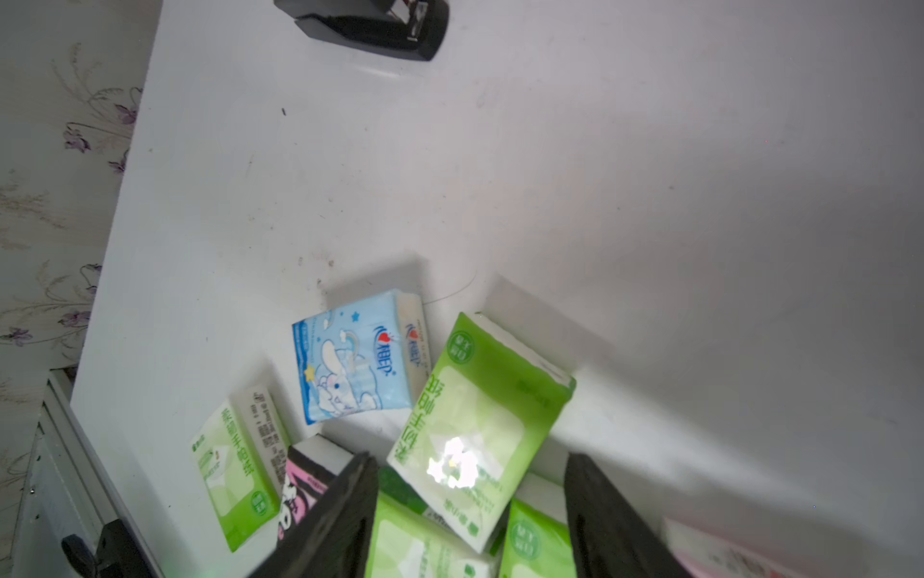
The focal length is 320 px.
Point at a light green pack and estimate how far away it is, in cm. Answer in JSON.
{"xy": [495, 396], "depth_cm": 12.2}
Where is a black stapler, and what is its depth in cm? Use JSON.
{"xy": [399, 29], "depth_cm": 16.7}
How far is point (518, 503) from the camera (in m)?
0.12
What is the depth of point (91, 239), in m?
0.37
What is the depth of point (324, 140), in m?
0.20
